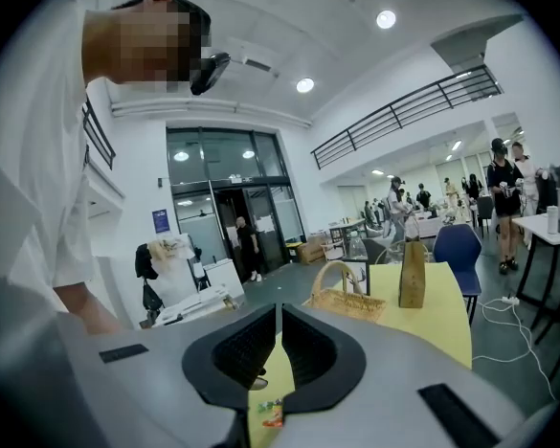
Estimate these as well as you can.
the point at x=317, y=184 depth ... 4.97 m
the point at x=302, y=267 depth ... 3.56 m
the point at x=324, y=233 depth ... 4.08 m
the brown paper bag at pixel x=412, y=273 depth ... 0.42 m
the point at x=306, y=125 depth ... 4.95 m
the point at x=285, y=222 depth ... 4.37 m
